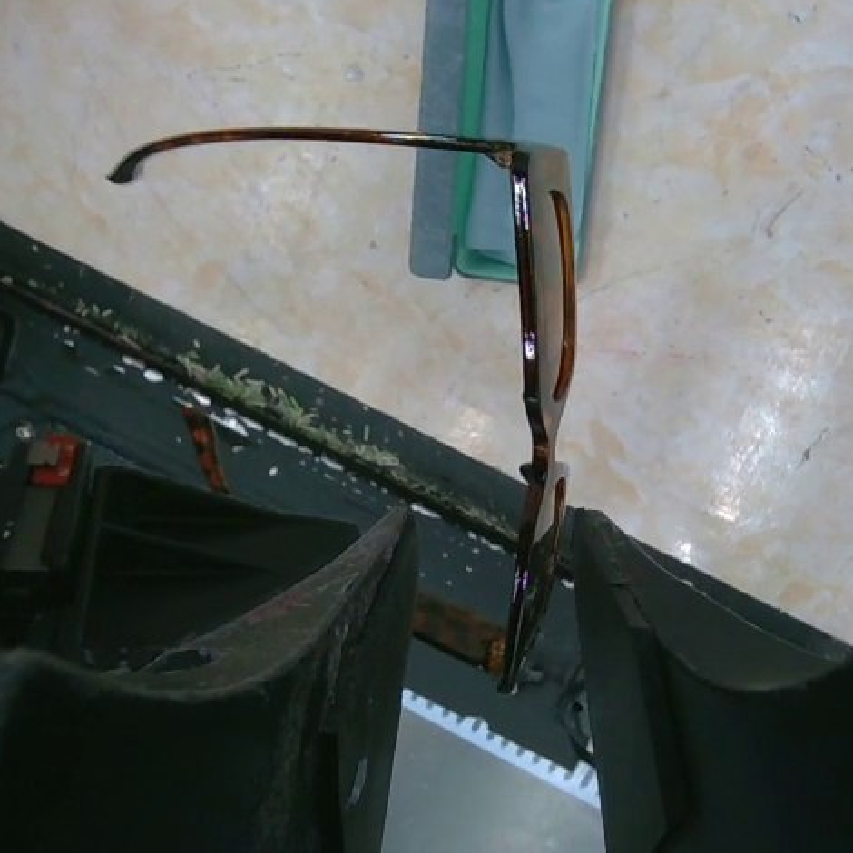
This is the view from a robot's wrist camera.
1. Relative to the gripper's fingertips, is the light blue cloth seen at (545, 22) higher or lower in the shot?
The light blue cloth seen at (545, 22) is higher in the shot.
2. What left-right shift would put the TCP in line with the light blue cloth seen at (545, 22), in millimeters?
About 19 millimeters to the right, I think.
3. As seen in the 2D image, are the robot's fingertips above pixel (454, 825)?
Yes.
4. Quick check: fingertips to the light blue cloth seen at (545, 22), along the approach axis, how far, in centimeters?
Estimated 29.5 centimeters.
